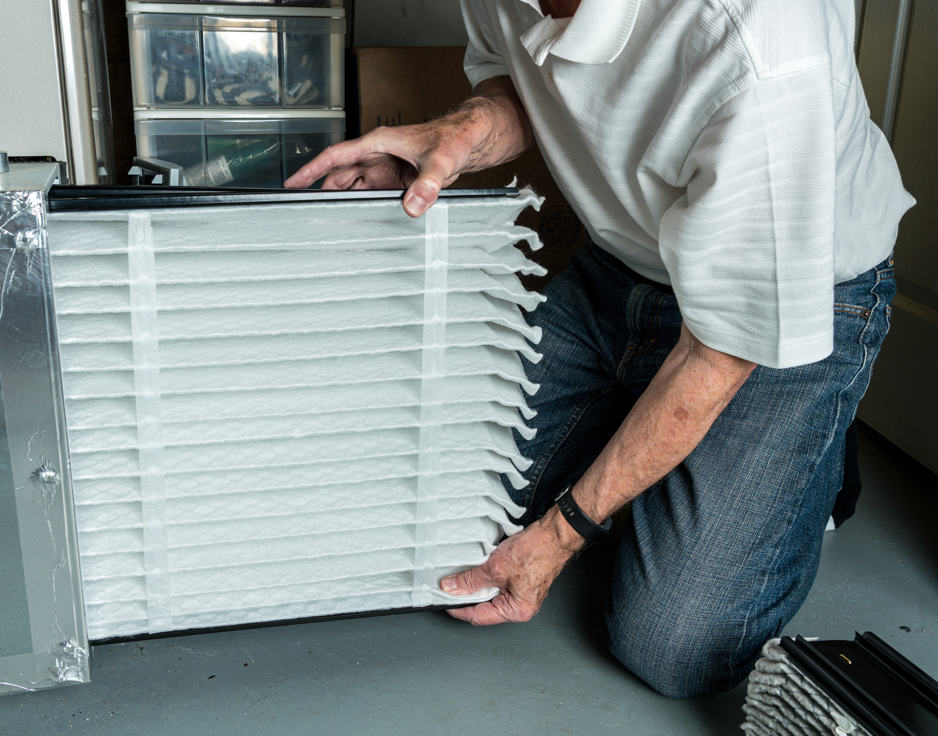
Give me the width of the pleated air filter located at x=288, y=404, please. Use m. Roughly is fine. 0.5
